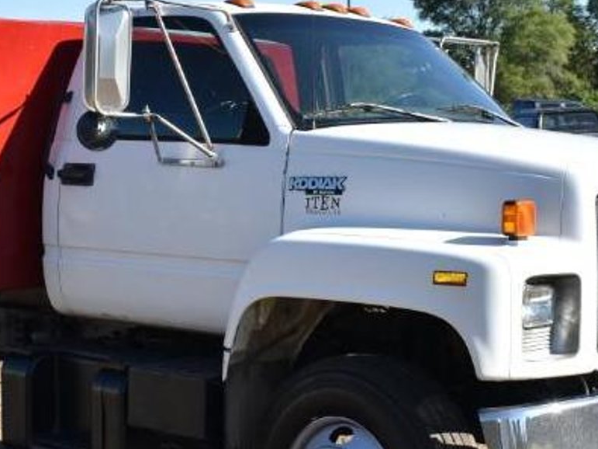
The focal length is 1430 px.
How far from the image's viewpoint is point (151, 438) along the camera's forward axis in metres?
5.99

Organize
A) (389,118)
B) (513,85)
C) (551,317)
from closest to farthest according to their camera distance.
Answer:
(551,317) < (389,118) < (513,85)

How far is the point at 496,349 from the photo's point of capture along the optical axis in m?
4.67

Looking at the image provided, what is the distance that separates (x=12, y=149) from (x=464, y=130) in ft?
6.65

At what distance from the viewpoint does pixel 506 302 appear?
468cm

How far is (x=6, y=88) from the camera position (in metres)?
6.27

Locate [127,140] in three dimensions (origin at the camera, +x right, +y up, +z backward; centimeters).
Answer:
(-73, 35, -604)

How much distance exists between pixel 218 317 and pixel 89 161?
963 millimetres

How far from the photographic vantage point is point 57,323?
6574mm

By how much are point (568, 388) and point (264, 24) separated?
6.58ft

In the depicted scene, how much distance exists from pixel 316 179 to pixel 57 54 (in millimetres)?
1675

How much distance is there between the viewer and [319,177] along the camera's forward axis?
17.9ft

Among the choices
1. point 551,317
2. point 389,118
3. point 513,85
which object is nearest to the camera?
point 551,317

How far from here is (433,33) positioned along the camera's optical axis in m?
7.29

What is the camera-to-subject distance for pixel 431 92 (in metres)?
6.17

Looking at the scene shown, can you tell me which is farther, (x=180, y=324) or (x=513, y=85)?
(x=513, y=85)

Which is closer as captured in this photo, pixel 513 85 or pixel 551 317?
pixel 551 317

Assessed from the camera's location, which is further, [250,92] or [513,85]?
[513,85]

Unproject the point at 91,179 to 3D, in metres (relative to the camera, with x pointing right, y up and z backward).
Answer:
(-0.90, 0.19, -6.12)

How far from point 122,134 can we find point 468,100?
152 cm

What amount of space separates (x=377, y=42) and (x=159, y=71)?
979 mm

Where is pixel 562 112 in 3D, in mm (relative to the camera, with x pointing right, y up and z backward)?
(5037, 2145, -28030)

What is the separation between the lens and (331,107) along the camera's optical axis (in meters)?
5.81
